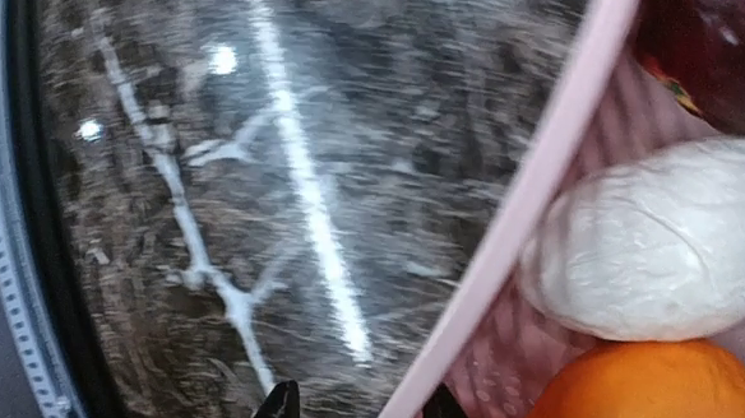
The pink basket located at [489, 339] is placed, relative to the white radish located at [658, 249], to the left in this shot.
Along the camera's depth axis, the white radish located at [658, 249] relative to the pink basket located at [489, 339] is closer.
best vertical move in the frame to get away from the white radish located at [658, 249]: down
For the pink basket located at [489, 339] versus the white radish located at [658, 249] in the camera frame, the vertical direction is down.
